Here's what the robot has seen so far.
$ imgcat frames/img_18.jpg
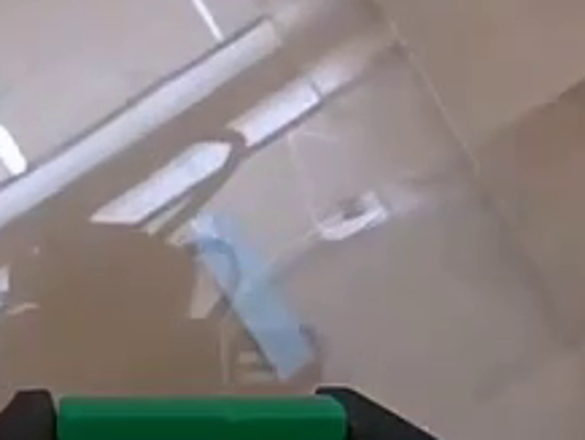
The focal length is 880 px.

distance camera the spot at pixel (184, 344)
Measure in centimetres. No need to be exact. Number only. 18
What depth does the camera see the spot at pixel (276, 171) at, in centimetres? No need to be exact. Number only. 19
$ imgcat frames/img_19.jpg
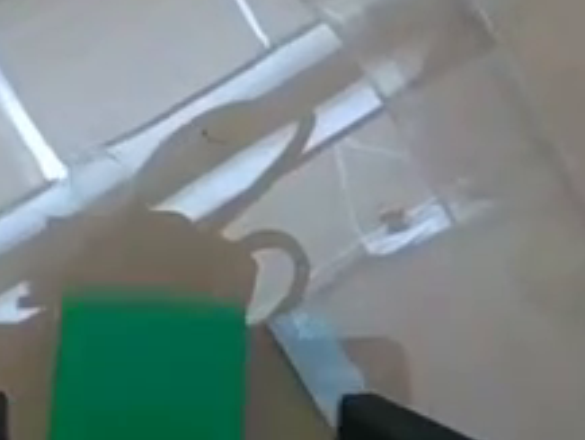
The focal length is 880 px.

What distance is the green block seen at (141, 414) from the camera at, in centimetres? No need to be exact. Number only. 13
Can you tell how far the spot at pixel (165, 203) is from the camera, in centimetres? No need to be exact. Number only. 15
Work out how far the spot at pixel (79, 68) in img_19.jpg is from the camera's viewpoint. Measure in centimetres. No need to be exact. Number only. 15
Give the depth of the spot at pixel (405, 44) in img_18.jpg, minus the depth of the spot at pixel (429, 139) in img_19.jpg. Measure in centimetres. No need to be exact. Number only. 3
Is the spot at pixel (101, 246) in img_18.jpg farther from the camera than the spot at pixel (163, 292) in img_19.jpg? yes
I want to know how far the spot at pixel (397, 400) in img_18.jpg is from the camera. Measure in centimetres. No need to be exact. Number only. 19
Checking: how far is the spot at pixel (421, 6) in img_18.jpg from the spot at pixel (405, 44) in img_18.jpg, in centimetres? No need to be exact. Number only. 1
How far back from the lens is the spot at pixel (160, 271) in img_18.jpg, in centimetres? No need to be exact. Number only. 18
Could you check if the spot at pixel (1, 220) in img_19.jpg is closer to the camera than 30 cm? yes
